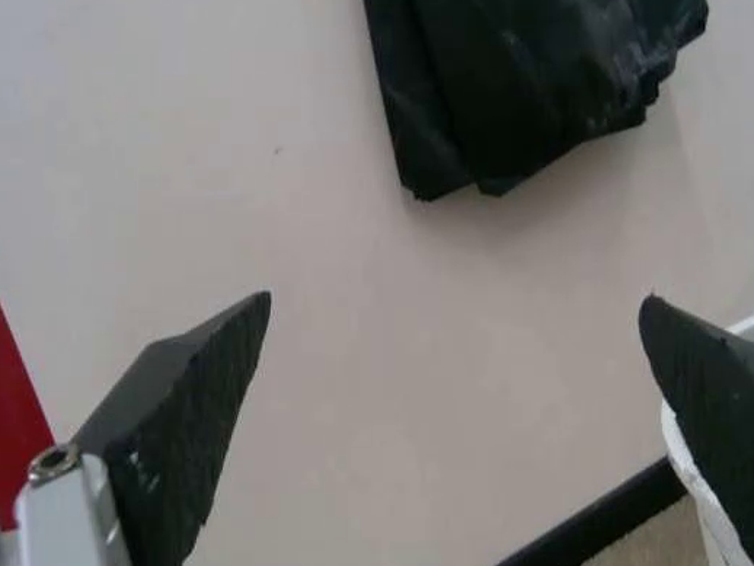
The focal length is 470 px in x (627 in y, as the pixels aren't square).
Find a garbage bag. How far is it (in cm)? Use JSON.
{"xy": [513, 60], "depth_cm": 46.7}
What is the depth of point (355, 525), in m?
0.546
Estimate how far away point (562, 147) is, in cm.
50.5
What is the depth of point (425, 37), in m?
0.467
